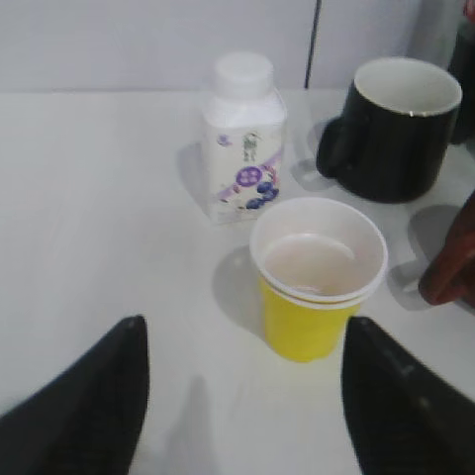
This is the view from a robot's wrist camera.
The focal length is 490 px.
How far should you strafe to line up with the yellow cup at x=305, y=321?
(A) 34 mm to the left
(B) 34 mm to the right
(B) 34 mm to the right
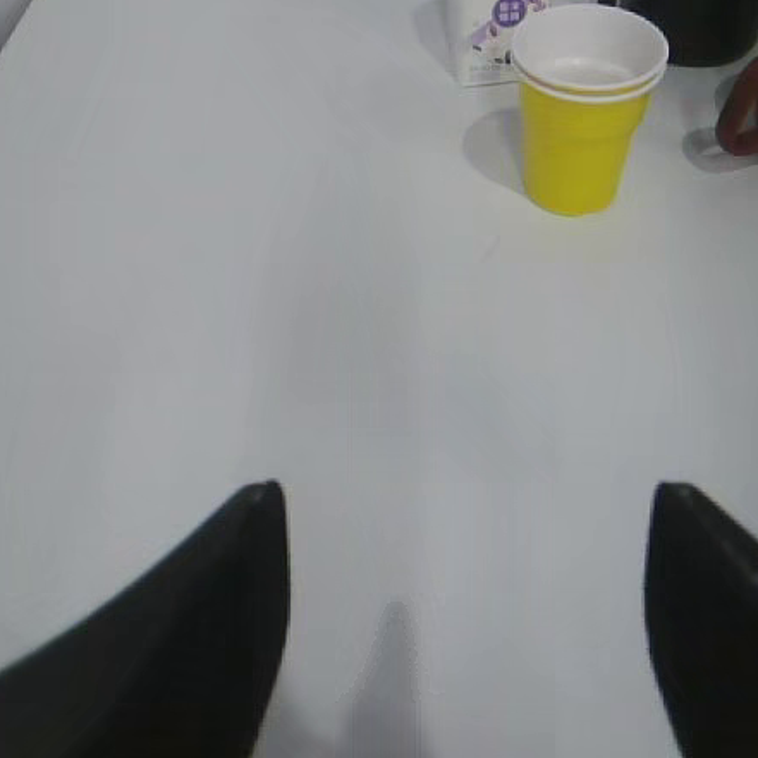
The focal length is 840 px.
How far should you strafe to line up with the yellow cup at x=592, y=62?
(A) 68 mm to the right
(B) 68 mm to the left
(A) 68 mm to the right
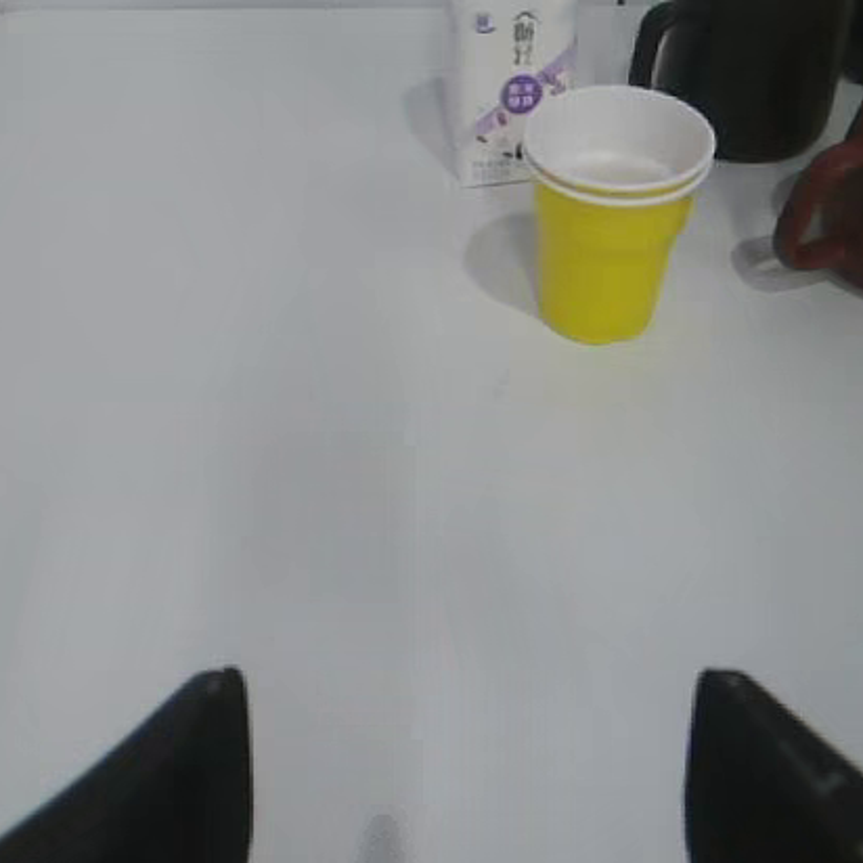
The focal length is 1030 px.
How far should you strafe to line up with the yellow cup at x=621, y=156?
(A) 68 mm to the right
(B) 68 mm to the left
(A) 68 mm to the right
